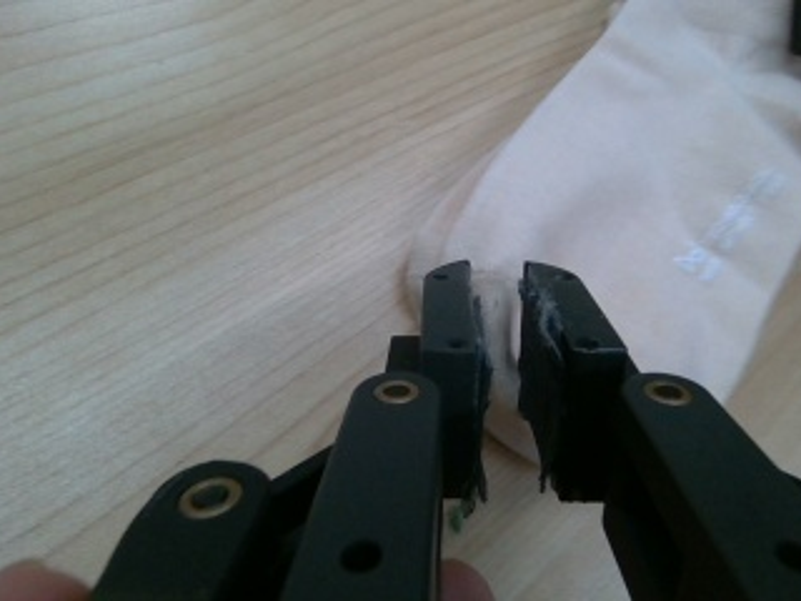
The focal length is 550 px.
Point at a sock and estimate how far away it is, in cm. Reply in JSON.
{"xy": [659, 181], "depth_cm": 15.0}
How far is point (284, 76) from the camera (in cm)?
14.0
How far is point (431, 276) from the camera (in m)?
0.096
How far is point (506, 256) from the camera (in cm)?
11.5
